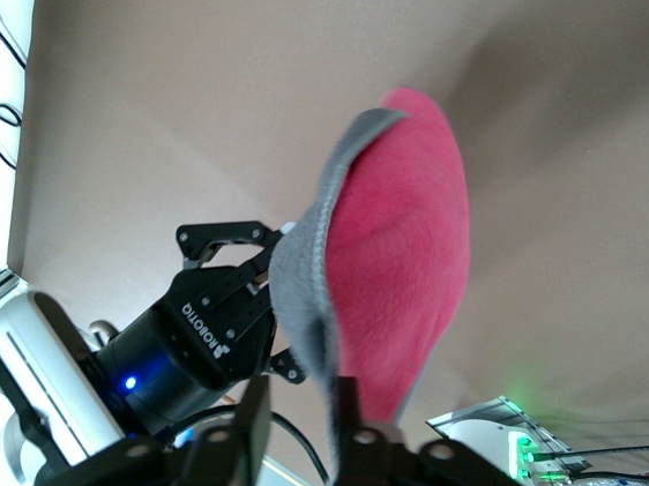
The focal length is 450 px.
Measure pixel column 66, row 50 to pixel column 440, row 411, straight line.
[A] 598mm
[B] 421mm
[C] 850mm
C
Range to pixel column 507, row 116?
[A] 690mm
[B] 1495mm
[C] 1015mm
[D] 468mm
D
How far is it from pixel column 351, row 284 over to pixel column 523, row 342?
[A] 873mm
[B] 563mm
[C] 1353mm
B
Roughly how far is pixel column 520, row 2 from pixel column 237, row 335 in the actual scene?
[A] 603mm
[B] 386mm
B
Estimate how far from the lens pixel column 523, row 342 is.
[A] 3164mm
[B] 657mm
[C] 6943mm
[D] 1442mm
B
